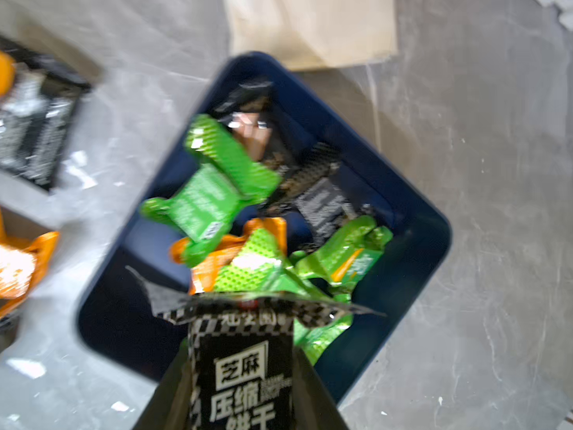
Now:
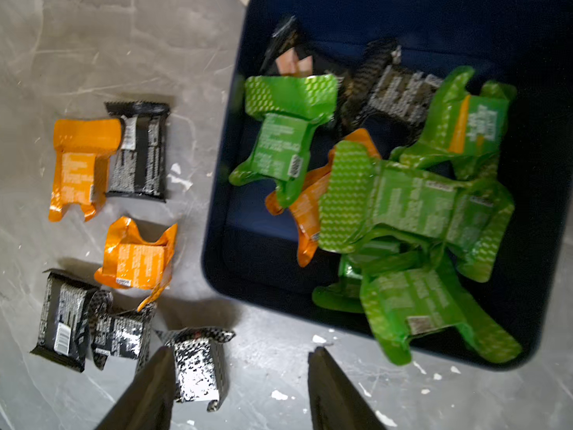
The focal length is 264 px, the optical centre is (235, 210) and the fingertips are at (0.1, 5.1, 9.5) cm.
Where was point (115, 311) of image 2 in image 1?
out of view
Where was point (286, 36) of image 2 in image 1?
[257, 95]
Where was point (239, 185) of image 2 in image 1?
[148, 216]
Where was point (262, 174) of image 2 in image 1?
[176, 223]
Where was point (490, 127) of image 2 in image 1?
[363, 267]
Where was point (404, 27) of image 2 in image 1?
[349, 149]
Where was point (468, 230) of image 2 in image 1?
[316, 329]
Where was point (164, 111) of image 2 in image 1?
[86, 84]
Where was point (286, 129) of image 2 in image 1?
[217, 193]
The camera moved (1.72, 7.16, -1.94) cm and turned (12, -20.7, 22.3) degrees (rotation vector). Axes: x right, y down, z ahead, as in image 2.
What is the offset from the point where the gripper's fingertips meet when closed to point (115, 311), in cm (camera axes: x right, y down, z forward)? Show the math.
Match in image 1: out of view, so can't triangulate
Depth by eye: about 23.1 cm
Right of the camera: about -10.5 cm
Down from the camera: about 8.3 cm
Offset = (right, down, depth) - fingertips = (-10.5, 8.3, 23.1) - (0.1, 5.1, 9.5) = (-10.6, 3.2, 13.6) cm
Would the fingertips close on that exact spot? no
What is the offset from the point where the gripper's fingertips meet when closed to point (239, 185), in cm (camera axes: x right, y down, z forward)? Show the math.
Match in image 1: (148, 216)
Lens distortion: small
Corrected for the turn = (148, 216) rotated by (-12, 20.7, -22.3) degrees = (262, 284)
Disparity in y = 284 - 185 = 99 px
Pixels from centre = 284 - 210 = 74 px
Depth = (focal length * move down - pixels from centre * move ahead) / disparity = (264 * 7.16 - 74 * (-1.94)) / 99 = (1890.24 - (-143.56)) / 99 = 2033.8 / 99 = 20.5 cm
Right of the camera = (x - centre x) * depth / focal length = (239 - 235) * 20.5 / 264 = 0.3 cm
Down from the camera = (y - centre y) * depth / focal length = (185 - 210) * 20.5 / 264 = -1.9 cm
Offset = (right, down, depth) - fingertips = (0.3, -1.9, 20.5) - (0.1, 5.1, 9.5) = (0.2, -7.0, 11.0) cm
Would the fingertips close on that exact spot? no
